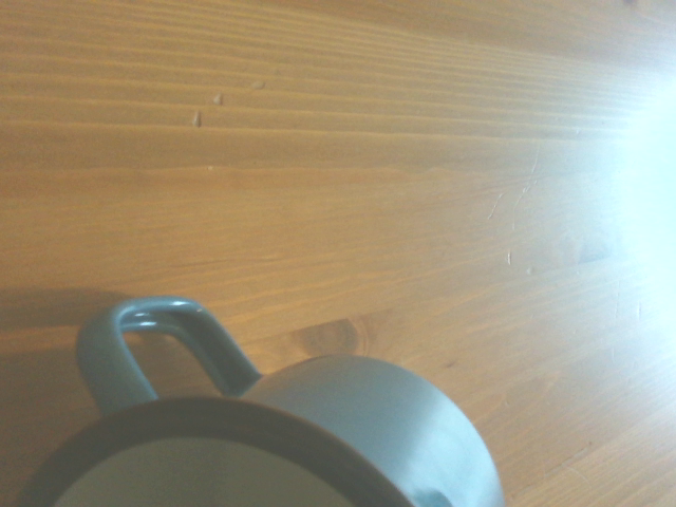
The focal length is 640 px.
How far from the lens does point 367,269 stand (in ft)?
0.74

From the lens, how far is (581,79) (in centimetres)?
33.8

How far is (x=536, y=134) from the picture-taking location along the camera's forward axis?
305 millimetres

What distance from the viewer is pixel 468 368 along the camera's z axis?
25.9cm

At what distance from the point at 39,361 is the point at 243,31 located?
11.4 cm

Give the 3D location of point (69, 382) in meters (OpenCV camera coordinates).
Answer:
(-0.065, 0.030, 0.159)

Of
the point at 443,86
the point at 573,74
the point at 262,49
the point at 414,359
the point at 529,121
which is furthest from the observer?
the point at 573,74

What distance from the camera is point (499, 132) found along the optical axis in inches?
11.26

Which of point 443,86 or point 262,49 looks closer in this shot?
point 262,49

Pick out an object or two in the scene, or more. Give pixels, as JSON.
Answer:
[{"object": "mug", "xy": [369, 424]}]

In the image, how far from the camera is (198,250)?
184 mm

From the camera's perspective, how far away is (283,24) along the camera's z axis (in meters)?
0.21

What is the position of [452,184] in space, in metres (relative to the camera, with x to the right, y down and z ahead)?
(0.048, -0.032, 0.262)

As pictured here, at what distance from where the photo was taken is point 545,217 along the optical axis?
12.02 inches

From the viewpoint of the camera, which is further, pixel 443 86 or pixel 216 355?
pixel 443 86

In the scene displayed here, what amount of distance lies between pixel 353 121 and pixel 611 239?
18.8 centimetres

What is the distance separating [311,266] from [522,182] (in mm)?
132

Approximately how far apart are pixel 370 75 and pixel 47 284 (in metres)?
0.14
